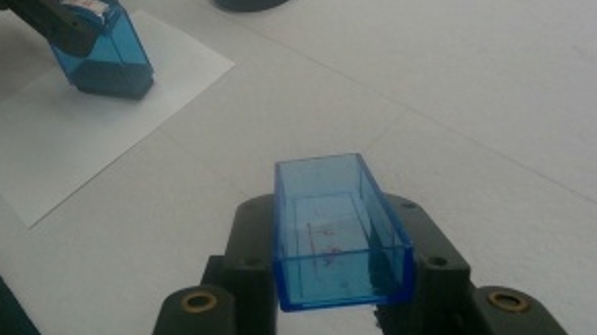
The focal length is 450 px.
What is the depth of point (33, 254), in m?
0.22
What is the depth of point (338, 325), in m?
0.17
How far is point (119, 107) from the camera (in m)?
0.26
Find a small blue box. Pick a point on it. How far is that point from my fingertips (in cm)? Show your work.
Where the fingertips would meet: at (320, 231), depth ≈ 11.2 cm
Small blue box: at (113, 72), depth ≈ 25.5 cm
Ahead = object depth - fingertip depth = 25.5 - 11.2 = 14.3 cm
Right of the fingertips ≈ -10.8 cm
Down from the fingertips ≈ -8.3 cm
Straight-line distance = sqrt(ahead^2 + right^2 + down^2) = sqrt(14.3^2 + (-10.8)^2 + (-8.3)^2) = 19.7 cm
